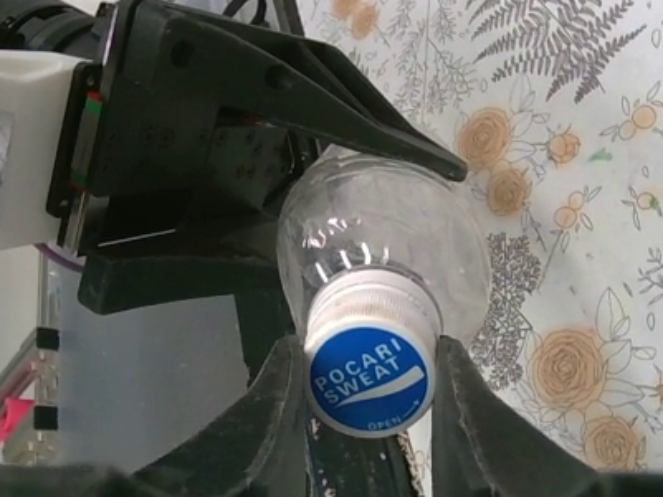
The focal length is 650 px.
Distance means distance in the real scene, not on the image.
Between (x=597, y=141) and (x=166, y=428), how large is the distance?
1.466 feet

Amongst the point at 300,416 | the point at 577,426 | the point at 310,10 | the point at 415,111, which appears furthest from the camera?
the point at 310,10

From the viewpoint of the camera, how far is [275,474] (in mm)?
82

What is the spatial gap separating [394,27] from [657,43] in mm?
208

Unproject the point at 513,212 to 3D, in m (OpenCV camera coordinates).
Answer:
(0.100, -0.020, 0.352)

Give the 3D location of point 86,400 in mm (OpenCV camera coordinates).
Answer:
(-273, 171, 745)

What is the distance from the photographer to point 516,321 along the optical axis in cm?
33.3

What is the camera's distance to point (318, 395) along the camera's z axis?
13.7cm

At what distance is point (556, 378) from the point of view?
30.7 cm

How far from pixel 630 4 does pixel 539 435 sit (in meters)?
0.31

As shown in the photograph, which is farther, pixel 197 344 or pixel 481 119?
pixel 197 344

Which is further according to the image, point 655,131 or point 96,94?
point 655,131

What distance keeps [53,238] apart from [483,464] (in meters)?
0.18

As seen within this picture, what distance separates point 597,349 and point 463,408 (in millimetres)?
225

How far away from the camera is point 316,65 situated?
242mm

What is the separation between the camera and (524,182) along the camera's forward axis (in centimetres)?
35.0

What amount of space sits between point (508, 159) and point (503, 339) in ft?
0.34

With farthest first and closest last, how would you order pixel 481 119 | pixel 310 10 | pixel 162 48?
pixel 310 10, pixel 481 119, pixel 162 48

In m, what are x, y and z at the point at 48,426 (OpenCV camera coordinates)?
(-0.337, 0.214, 0.796)

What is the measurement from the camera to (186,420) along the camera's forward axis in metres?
0.57

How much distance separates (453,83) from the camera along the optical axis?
411 mm

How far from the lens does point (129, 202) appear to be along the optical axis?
0.737ft
